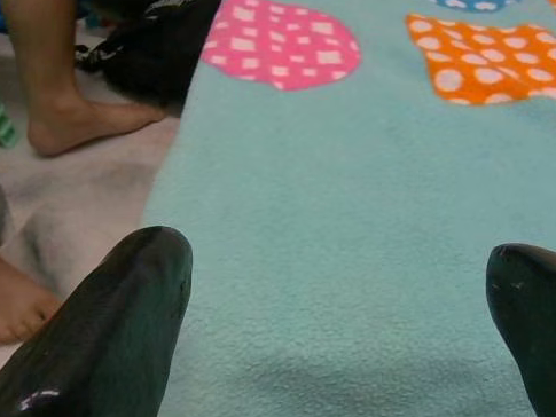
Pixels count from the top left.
- range to the spot at pixel (x=169, y=362) (cm): 9.3
- spatial distance the spot at pixel (x=374, y=24) to the spot at pixel (x=335, y=142) (cm): 16.9
- depth to the spot at pixel (x=374, y=24) (cm): 38.4
- the spot at pixel (x=269, y=81) minus the spot at pixel (x=530, y=292) depth (cm): 22.8
